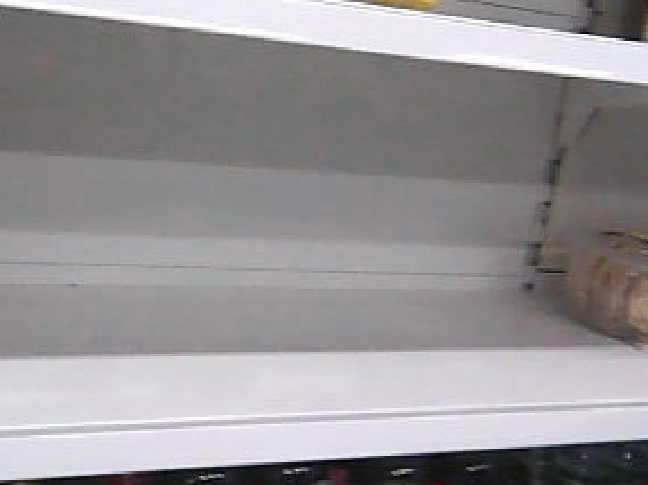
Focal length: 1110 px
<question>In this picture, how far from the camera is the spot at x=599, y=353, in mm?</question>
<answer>1056 millimetres</answer>
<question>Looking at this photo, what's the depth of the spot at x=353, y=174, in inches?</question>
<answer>45.2 inches</answer>
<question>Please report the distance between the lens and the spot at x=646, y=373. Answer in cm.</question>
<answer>102.0 centimetres</answer>
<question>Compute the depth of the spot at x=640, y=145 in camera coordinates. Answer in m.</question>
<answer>1.274 metres</answer>
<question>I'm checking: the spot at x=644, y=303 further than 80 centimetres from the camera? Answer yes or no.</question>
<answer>yes</answer>
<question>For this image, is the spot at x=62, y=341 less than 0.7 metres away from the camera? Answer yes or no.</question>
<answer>no</answer>
